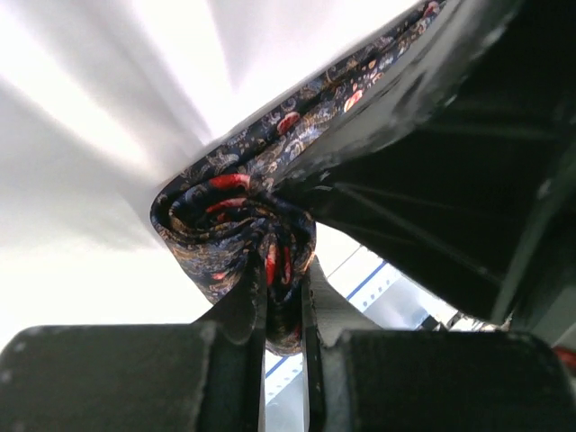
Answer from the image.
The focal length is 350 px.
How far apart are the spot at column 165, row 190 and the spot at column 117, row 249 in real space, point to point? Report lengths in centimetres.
3.2cm
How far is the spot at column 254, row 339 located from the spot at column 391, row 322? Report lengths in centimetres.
48.2cm
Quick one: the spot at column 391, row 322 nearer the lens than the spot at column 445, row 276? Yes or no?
no
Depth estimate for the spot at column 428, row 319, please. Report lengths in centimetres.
69.7cm
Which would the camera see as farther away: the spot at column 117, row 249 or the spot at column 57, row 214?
the spot at column 117, row 249
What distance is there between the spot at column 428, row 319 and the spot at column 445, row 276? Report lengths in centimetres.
67.9cm
